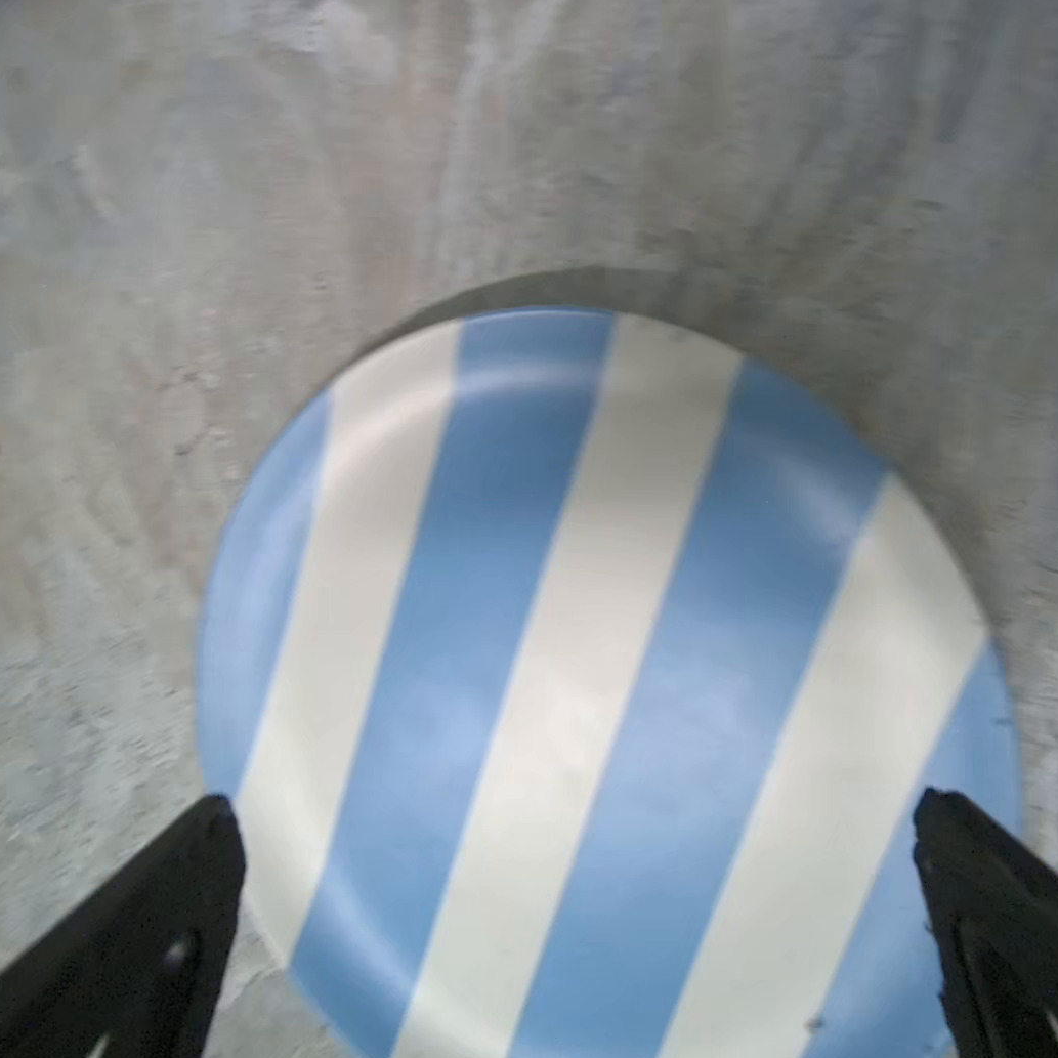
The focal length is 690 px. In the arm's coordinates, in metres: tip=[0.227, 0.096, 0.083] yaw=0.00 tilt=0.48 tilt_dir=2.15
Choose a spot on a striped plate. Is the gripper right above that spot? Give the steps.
Striped plate: at (597, 663)
Going straight down, the gripper lands at: (654, 638)
Error right in the image ≈ -0.014 m
Error up in the image ≈ -0.007 m
Image right, in the arm's axes = (cos(yaw), sin(yaw)) = (cos(0.00), sin(0.00)) = (1.000, 0.000)
Image up, in the arm's axes = (-sin(yaw), cos(yaw)) = (0.000, 1.000)
Move = error right * image right + error up * image up = -0.014 * (1.000, 0.000) + (-0.007) * (0.000, 1.000) = (-0.014, -0.007) m
Target = tip + move = (0.227, 0.096) + (-0.014, -0.007) = (0.213, 0.089) m
Distance to move = sqrt((-0.014)^2 + (-0.007)^2) = 0.016 m
Lined up (within 0.02 m)? 0.016 < 0.02, so yes
